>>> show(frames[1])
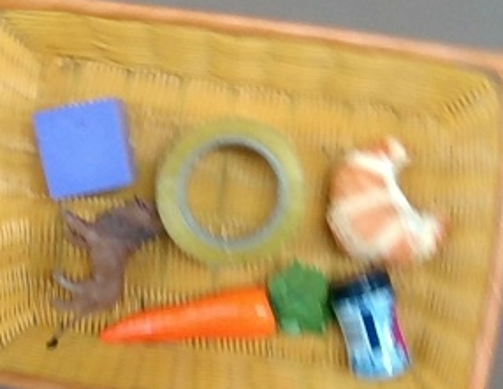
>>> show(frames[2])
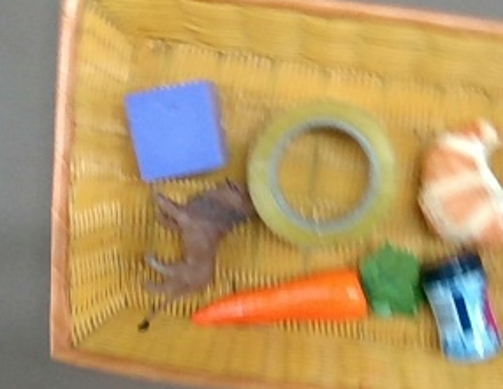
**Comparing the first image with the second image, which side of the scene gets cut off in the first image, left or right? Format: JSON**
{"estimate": "left"}

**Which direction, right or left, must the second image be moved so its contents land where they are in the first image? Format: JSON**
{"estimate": "left"}

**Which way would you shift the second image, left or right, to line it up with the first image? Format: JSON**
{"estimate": "left"}

